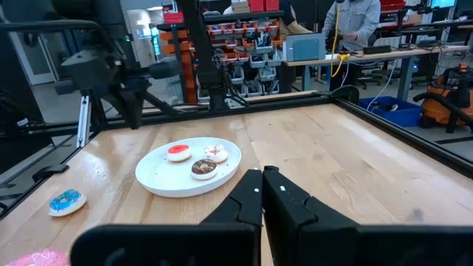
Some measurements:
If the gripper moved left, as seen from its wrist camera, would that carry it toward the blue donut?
Yes.
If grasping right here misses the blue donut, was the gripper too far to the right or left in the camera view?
Right.
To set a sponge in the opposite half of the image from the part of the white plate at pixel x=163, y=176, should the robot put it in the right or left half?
Right.
